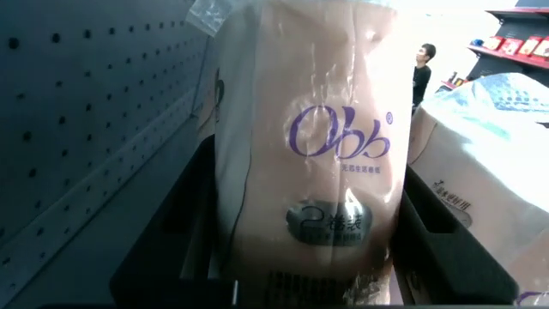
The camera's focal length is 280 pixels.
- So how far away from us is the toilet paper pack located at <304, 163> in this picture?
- Maybe 8.3 centimetres.
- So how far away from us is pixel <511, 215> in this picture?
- Maybe 11.1 centimetres.
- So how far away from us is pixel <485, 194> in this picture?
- Maybe 12.0 centimetres.
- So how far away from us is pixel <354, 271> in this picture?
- Maybe 8.8 centimetres.
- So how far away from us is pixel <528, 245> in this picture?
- Maybe 10.8 centimetres.
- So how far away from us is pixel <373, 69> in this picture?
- Maybe 8.4 centimetres.
